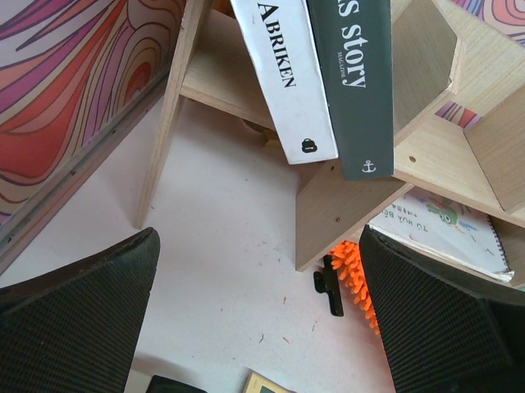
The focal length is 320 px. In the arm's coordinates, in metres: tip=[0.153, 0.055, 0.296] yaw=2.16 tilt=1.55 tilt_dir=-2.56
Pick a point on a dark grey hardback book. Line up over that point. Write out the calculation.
Dark grey hardback book: pixel (353, 29)
Going straight down, the gripper lands at: (155, 359)
Error right in the picture ≈ 0.025 m
Error up in the picture ≈ 0.094 m
Picture right, in the arm's axes = (cos(yaw), sin(yaw)) = (cos(2.16), sin(2.16)) = (-0.556, 0.831)
Picture up, in the arm's axes = (-sin(yaw), cos(yaw)) = (-0.831, -0.556)
Move = error right × picture right + error up × picture up = 0.025 × (-0.556, 0.831) + 0.094 × (-0.831, -0.556) = (-0.092, -0.031) m
Goal = tip + move = (0.153, 0.055) + (-0.092, -0.031) = (0.061, 0.024) m
Distance to move = √((-0.092)² + (-0.031)²) = 0.097 m
Lined up to begin with (within 0.02 m)? 0.097 ≥ 0.02, so no
